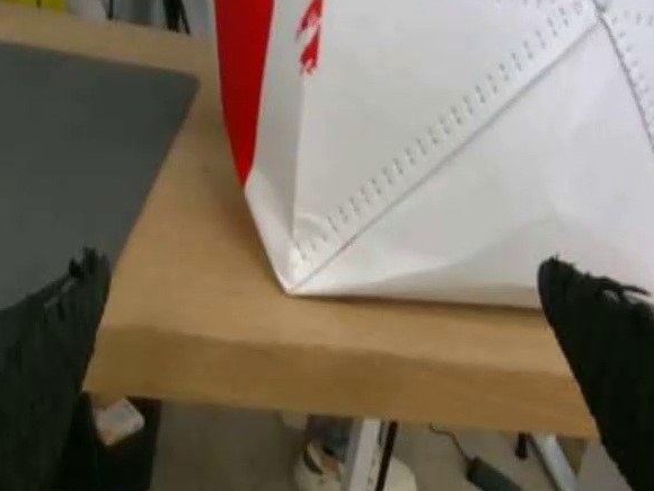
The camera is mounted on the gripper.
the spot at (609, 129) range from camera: 0.213 m
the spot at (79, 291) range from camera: 0.110 m
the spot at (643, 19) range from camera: 0.206 m
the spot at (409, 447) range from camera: 1.473 m
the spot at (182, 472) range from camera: 1.219 m
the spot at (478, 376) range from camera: 0.191 m
